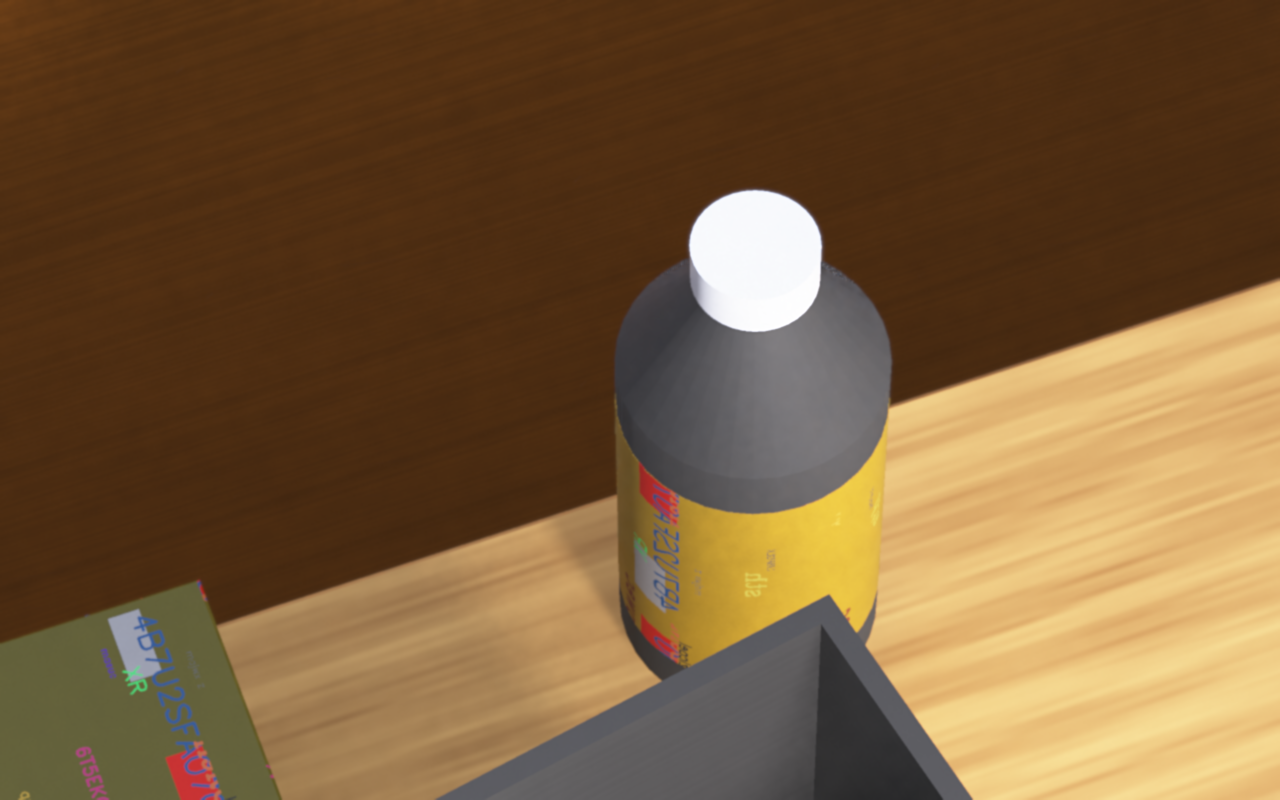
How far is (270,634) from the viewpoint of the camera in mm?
1406

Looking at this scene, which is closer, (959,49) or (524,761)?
(524,761)

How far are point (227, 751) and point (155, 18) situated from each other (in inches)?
17.77

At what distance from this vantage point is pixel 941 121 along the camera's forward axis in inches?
75.92

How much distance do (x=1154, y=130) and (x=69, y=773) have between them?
2.527 ft

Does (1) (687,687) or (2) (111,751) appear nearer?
(1) (687,687)

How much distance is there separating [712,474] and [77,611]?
2.380 ft

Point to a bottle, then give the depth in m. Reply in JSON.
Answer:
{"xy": [747, 437], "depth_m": 1.292}

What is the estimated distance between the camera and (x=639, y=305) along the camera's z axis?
1316mm

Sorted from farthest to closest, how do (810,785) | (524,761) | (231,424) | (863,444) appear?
(231,424) → (863,444) → (810,785) → (524,761)

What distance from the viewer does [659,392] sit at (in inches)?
51.11

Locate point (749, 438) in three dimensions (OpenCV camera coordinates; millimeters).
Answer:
(26, 9, 1292)

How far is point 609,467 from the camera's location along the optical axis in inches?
80.37

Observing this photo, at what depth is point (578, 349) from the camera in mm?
1965

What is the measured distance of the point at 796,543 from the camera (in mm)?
1326

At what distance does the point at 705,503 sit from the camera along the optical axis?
4.299ft

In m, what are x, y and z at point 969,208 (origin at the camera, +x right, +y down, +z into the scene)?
(0.118, -0.069, 1.983)
